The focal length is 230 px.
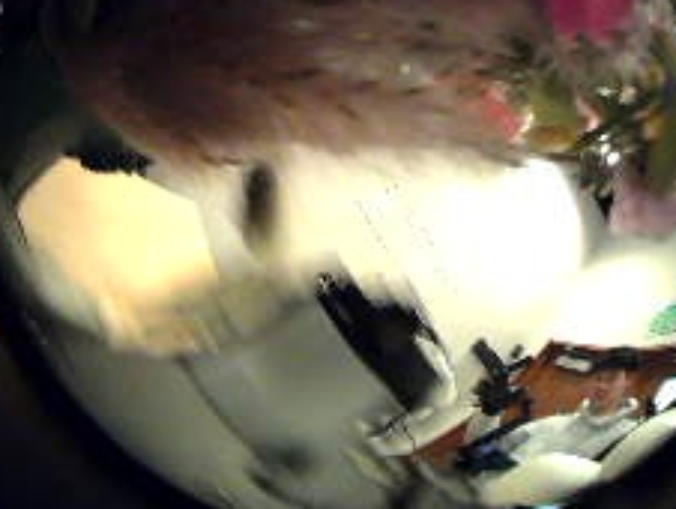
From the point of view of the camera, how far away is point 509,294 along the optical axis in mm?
1422

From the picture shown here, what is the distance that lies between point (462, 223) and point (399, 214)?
1.455 ft

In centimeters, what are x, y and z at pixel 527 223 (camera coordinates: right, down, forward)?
(141.5, -8.2, 140.8)

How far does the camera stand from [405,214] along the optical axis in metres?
1.404

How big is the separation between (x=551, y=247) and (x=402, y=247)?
4.201 feet

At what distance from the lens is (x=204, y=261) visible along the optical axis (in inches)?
35.95

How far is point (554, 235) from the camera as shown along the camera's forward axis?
4.642ft

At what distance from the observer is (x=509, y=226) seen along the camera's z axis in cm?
140.6

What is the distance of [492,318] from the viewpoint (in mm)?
1427

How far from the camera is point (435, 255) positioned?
140.9cm

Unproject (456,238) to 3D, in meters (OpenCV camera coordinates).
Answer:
(0.752, -0.057, 1.405)

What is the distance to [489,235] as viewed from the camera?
1407 mm

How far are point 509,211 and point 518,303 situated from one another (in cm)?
70.1

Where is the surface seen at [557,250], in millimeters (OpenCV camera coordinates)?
(1723, 199, 1420)

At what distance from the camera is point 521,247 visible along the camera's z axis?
4.627 ft

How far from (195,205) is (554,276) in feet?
7.812
